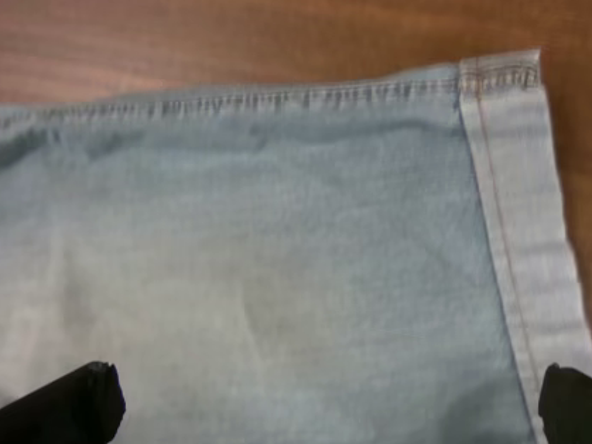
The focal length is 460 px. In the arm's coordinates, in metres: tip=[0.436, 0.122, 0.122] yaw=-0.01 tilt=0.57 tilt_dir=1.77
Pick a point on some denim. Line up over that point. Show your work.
Denim: pixel (247, 241)
Going straight down, the gripper lands at: (366, 324)
Gap right in the picture ≈ -0.061 m
Gap up in the picture ≈ 0.041 m
Picture right, in the arm's axes = (cos(yaw), sin(yaw)) = (cos(-0.01), sin(-0.01)) = (1.000, -0.010)
Picture up, in the arm's axes = (-sin(yaw), cos(yaw)) = (0.010, 1.000)
Move = gap right × picture right + gap up × picture up = -0.061 × (1.000, -0.010) + 0.041 × (0.010, 1.000) = (-0.061, 0.042) m
New position = tip + move = (0.436, 0.122) + (-0.061, 0.042) = (0.375, 0.164) m
Distance to move = √((-0.061)² + 0.042²) = 0.074 m
Lined up to begin with (within 0.02 m)? 0.074 ≥ 0.02, so no
